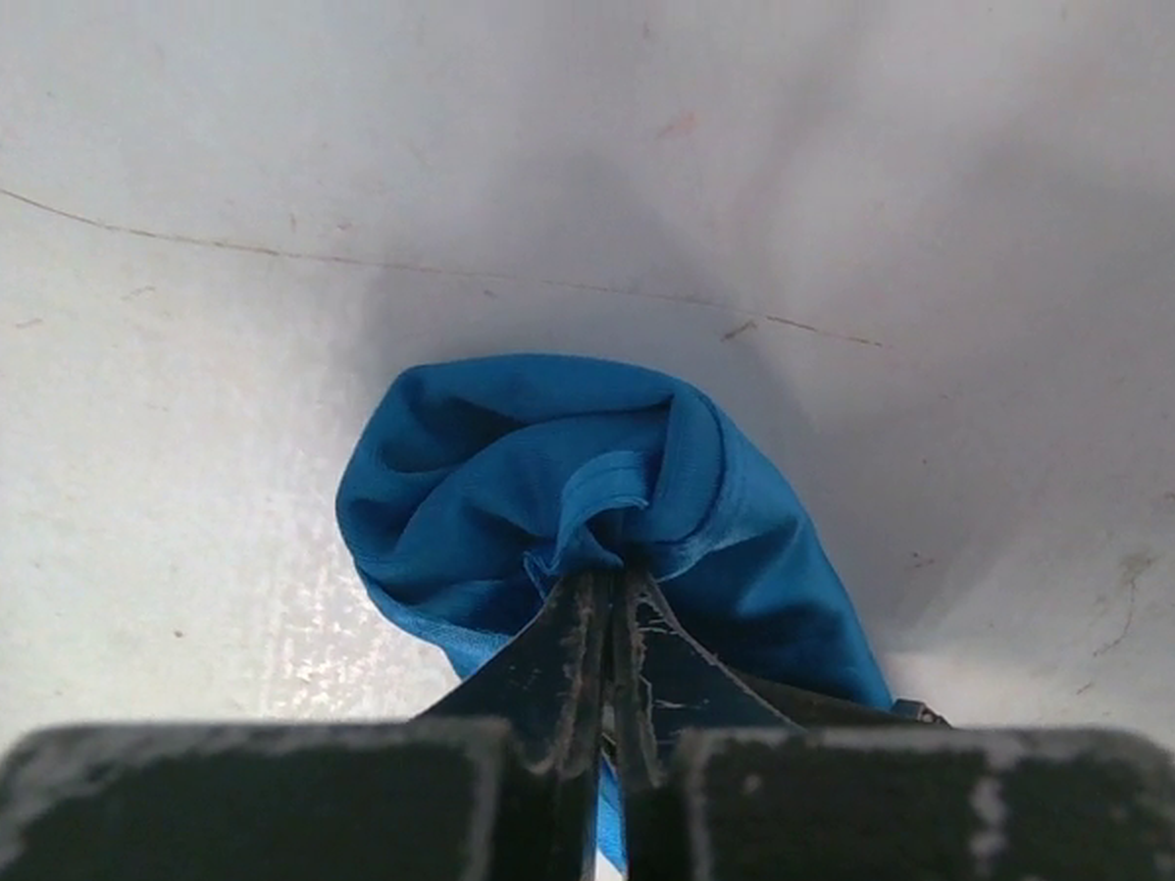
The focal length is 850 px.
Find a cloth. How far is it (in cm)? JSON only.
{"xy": [546, 466], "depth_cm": 13.6}
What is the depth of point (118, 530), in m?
0.151
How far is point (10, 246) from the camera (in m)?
0.117
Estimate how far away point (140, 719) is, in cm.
18.2
